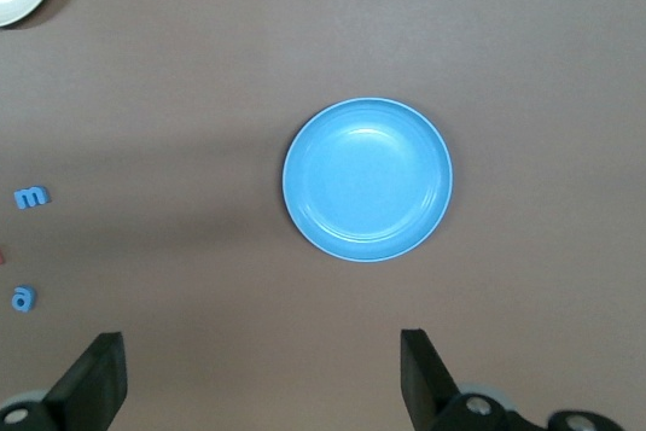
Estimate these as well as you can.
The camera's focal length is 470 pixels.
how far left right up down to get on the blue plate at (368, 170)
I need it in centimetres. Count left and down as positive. [-10.4, -0.9]
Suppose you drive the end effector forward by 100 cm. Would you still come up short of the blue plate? nope
